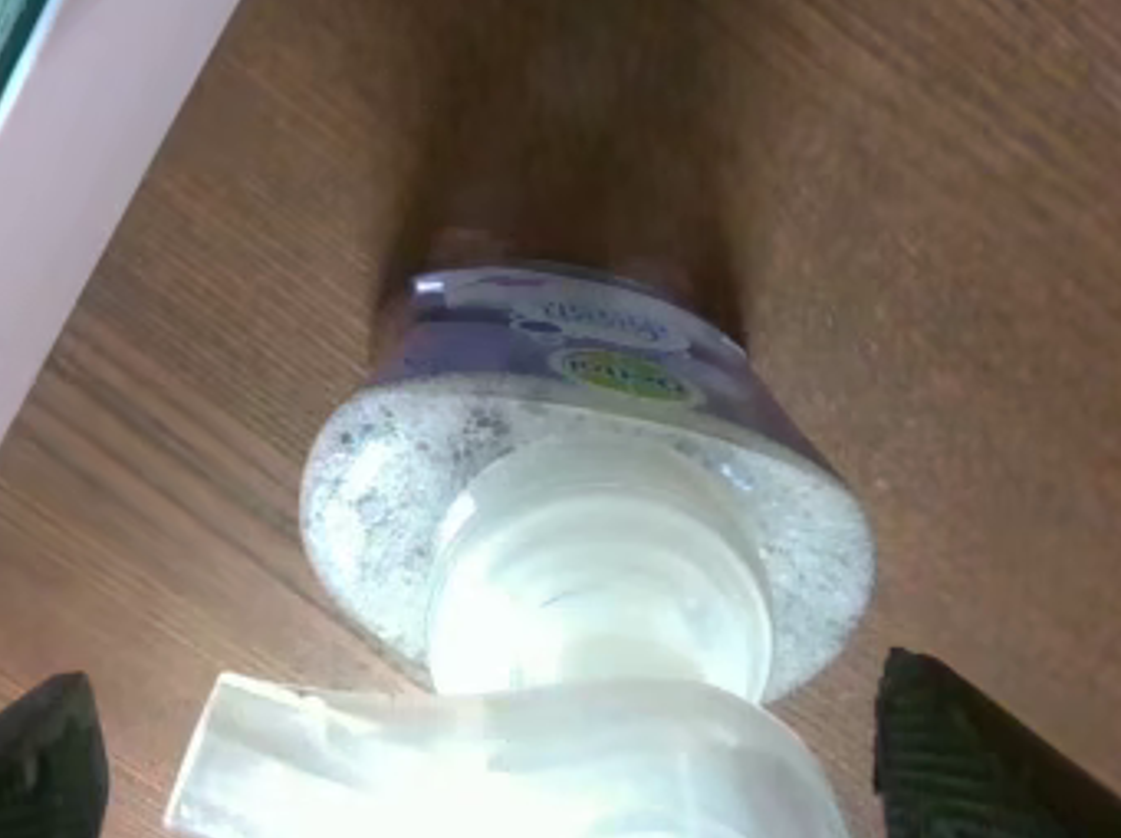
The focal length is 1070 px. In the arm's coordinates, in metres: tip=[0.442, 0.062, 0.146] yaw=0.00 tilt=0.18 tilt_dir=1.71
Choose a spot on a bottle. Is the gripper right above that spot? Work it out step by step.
Bottle: pixel (593, 543)
Where the gripper would land: (445, 733)
Gap right in the image ≈ 0.016 m
Gap up in the image ≈ 0.002 m
Image right, in the arm's axes = (cos(yaw), sin(yaw)) = (cos(0.00), sin(0.00)) = (1.000, 0.000)
Image up, in the arm's axes = (-sin(yaw), cos(yaw)) = (0.000, 1.000)
Move = gap right * image right + gap up * image up = 0.016 * (1.000, 0.000) + 0.002 * (0.000, 1.000) = (0.016, 0.002) m
Target = tip + move = (0.442, 0.062) + (0.016, 0.002) = (0.458, 0.064) m
Length of the move = sqrt(0.016^2 + 0.002^2) = 0.016 m
Lined up (within 0.02 m)? 0.016 < 0.02, so yes
